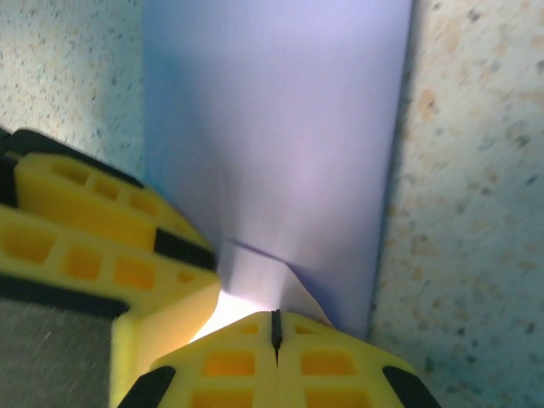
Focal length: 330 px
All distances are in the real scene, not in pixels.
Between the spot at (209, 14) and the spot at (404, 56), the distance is 62 millimeters.
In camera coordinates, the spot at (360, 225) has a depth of 79 millimeters.
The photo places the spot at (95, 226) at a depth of 97 millimeters.
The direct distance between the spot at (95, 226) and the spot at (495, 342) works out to 104 millimeters.
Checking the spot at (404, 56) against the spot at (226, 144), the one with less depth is the spot at (404, 56).
